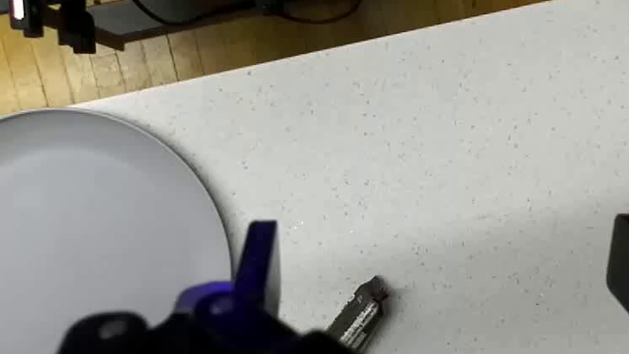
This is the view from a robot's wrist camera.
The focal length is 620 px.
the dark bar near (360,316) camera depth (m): 0.488
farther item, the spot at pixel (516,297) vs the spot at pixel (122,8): spot at pixel (122,8)
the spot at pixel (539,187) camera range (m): 0.503
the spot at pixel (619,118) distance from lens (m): 0.495
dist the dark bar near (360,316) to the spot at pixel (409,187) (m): 0.111
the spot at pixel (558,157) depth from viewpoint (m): 0.500
